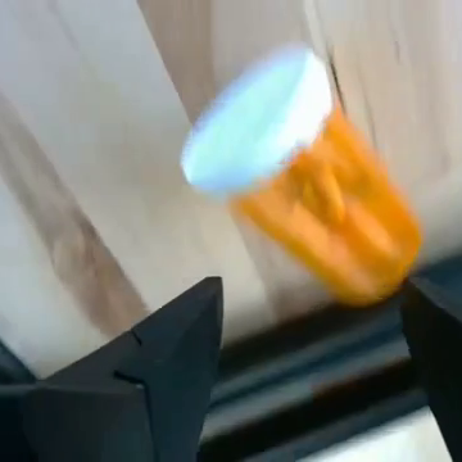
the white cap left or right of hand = left
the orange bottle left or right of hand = left
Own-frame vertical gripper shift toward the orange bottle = up
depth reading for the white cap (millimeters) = 93
